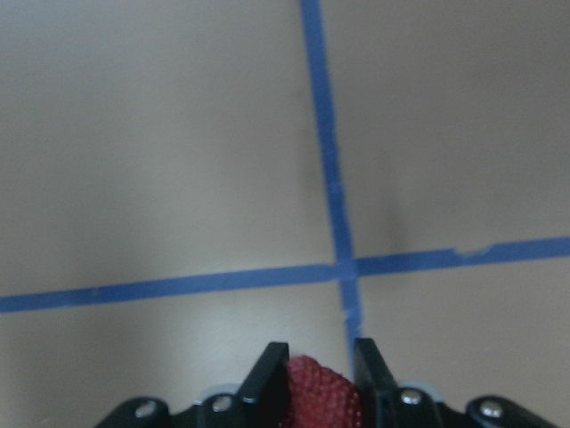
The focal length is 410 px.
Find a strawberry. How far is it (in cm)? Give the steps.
Pixel: (316, 397)
Opposite edges: (289, 391), (356, 391)
Size in pixels = 356 - 289 = 67 px
True size ≈ 2.1 cm
Depth = focal length × true size / size in pixels = 410 × 2.1 / 67 = 12.9 cm
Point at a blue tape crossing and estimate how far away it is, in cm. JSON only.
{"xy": [346, 266], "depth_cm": 20.8}
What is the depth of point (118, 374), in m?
0.23
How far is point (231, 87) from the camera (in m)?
0.21
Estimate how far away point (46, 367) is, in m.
0.24
